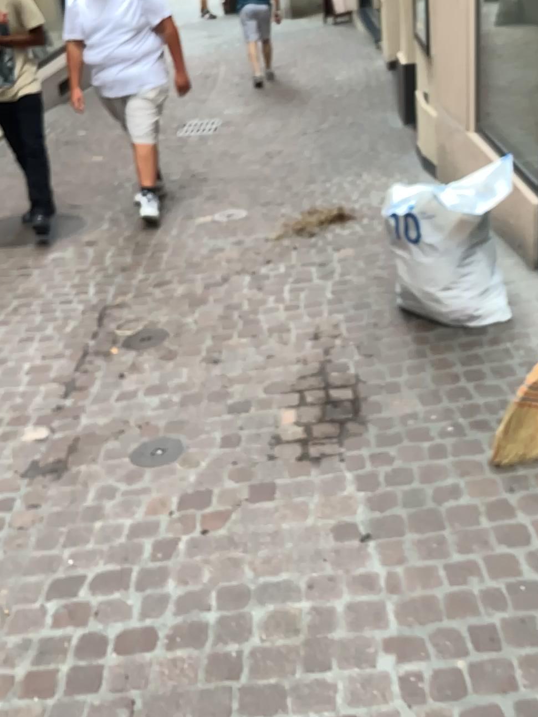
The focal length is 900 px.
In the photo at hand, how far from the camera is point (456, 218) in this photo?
329cm

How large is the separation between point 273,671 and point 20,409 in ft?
5.66

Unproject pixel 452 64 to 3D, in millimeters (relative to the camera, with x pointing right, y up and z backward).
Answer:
(986, 1578, -4675)

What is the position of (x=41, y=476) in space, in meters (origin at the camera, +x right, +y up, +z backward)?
(-0.74, -0.38, -3.00)

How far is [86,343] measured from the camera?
3.94 m

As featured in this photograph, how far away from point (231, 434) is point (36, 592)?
86cm

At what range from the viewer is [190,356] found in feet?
12.1

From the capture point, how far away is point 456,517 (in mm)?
2500

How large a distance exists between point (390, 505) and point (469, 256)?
1.22 meters

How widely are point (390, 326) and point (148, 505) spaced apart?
1.33 m

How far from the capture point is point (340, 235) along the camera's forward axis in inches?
186

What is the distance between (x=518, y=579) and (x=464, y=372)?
1.09 m

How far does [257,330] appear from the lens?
3.80 metres

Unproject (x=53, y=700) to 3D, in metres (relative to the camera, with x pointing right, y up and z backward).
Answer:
(-0.49, -0.77, -2.13)

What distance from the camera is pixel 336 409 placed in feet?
10.2

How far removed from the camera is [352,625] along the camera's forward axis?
220 cm

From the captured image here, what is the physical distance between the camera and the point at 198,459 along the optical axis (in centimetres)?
297
